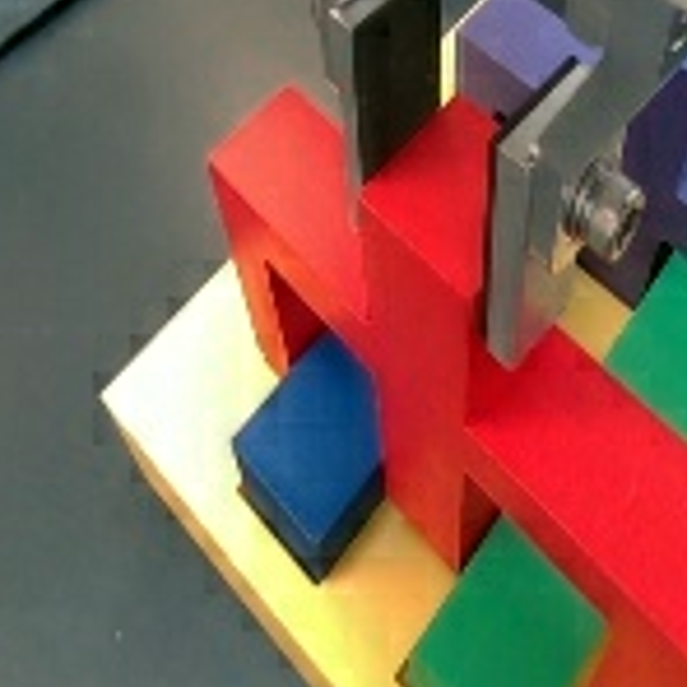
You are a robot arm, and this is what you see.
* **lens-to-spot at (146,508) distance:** 30.9 cm
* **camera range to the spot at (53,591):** 29.7 cm
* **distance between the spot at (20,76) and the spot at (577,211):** 39.9 cm
